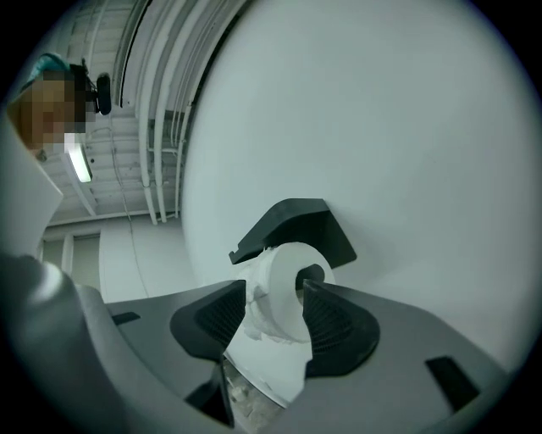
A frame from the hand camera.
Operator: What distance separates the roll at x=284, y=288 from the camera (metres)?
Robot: That's 0.106 m.
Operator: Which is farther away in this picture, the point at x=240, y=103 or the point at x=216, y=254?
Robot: The point at x=216, y=254 lies farther out.
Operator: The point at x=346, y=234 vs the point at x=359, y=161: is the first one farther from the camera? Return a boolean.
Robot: true
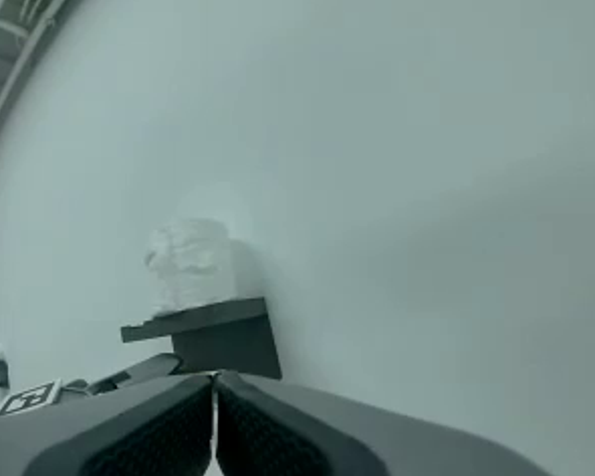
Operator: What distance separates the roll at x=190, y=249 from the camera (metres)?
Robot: That's 0.312 m.
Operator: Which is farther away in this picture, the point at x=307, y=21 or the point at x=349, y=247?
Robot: The point at x=307, y=21 lies farther out.
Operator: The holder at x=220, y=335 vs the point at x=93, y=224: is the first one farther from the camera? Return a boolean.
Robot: false
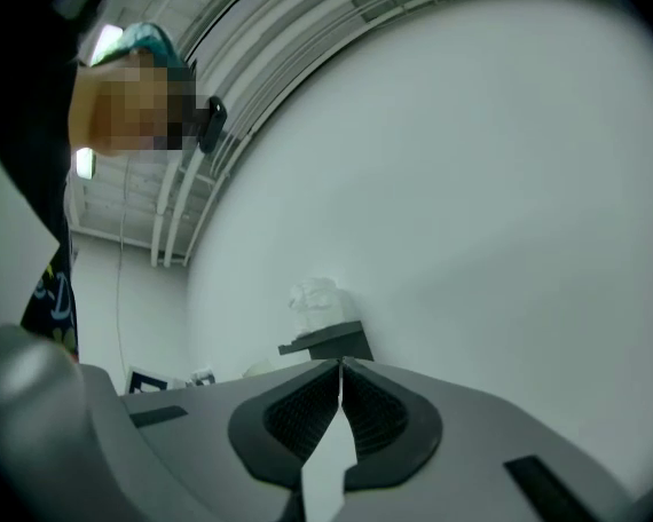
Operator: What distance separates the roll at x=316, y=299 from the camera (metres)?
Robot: That's 0.314 m.
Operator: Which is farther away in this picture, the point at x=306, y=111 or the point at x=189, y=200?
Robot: The point at x=189, y=200 lies farther out.
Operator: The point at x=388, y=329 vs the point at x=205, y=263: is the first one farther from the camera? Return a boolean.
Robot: false
